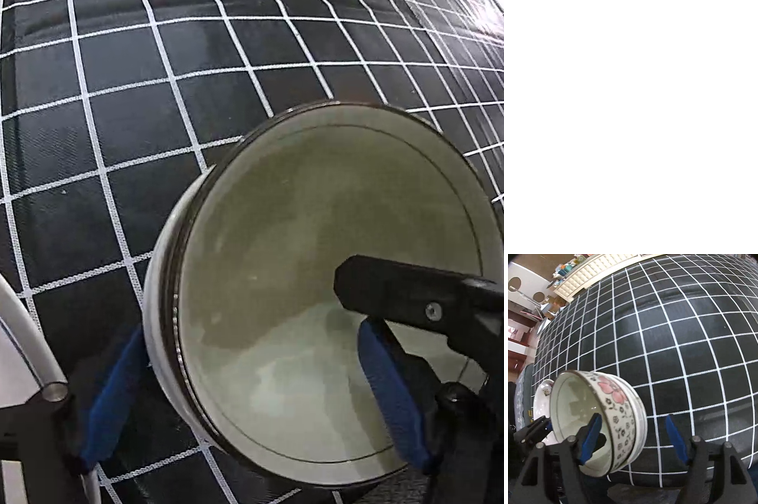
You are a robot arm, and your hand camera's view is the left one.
proximity winner the black checked table at (128, 62) vs the point at (133, 441): point at (133, 441)
depth reading for the point at (242, 263) (centimetres): 10.6
the point at (207, 208) camera distance (centimetres): 7.7
farther item, the point at (371, 154) vs the point at (224, 434): point at (371, 154)
